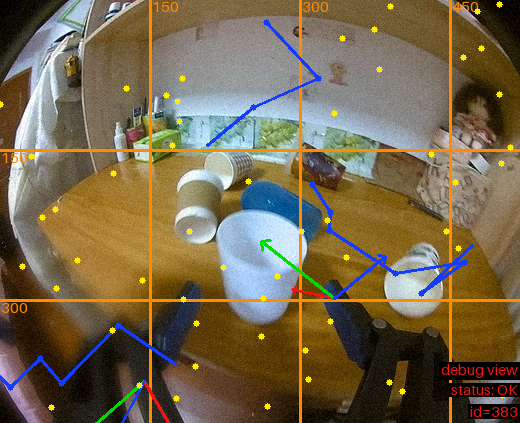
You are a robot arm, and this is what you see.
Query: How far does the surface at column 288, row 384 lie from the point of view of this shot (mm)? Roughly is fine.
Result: 132 mm.
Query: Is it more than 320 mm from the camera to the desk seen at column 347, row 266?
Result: Nope.
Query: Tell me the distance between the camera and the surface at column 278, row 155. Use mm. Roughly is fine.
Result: 553 mm.
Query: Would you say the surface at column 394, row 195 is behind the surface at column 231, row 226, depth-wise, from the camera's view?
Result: Yep.
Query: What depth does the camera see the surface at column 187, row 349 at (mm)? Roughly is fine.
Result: 150 mm.
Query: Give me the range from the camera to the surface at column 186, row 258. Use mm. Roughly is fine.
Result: 235 mm.
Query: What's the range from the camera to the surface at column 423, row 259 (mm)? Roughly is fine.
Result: 161 mm.
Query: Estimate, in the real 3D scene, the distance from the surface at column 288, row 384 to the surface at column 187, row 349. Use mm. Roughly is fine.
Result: 94 mm.
